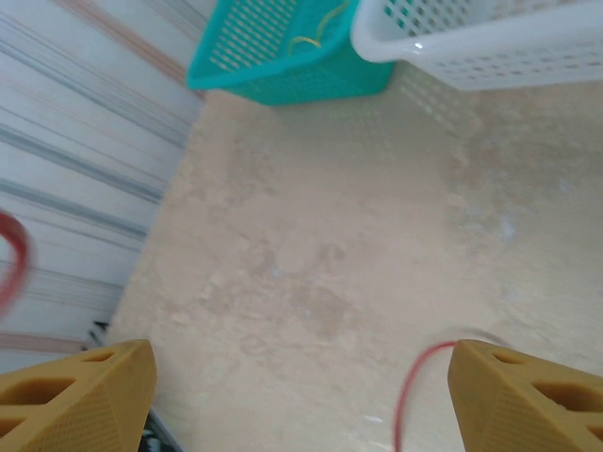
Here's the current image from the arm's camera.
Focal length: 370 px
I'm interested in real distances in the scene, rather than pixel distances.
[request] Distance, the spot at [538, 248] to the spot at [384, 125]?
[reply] 17.9 centimeters
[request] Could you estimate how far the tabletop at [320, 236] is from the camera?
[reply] 36.8 centimeters
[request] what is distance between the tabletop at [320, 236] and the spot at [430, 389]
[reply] 16.7 centimeters
